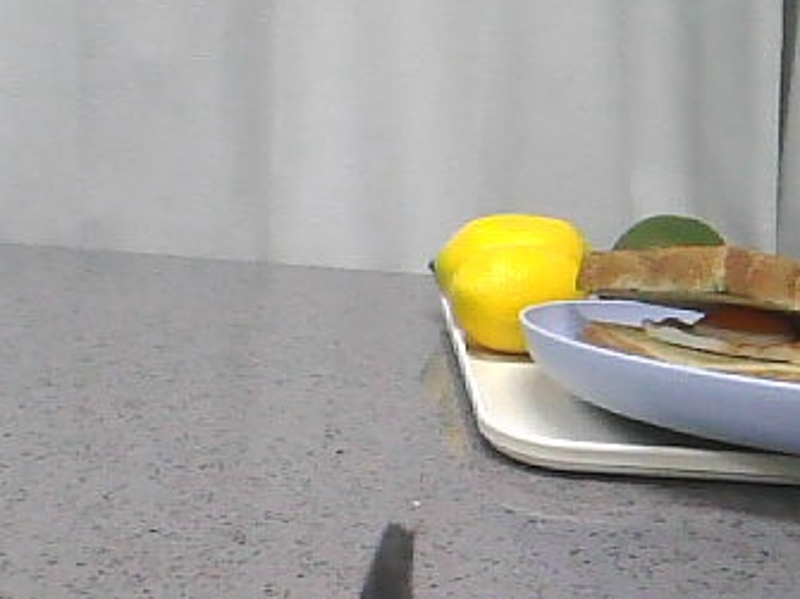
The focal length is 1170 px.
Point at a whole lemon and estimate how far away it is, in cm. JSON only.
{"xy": [497, 280], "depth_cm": 57.9}
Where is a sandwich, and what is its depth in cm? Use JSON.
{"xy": [789, 320], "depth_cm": 50.4}
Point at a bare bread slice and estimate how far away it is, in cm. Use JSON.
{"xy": [679, 278], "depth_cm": 47.9}
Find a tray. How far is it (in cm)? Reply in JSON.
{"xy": [531, 421], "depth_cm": 50.6}
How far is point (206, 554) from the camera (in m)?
0.37
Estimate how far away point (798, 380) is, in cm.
46.9
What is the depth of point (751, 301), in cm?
47.8
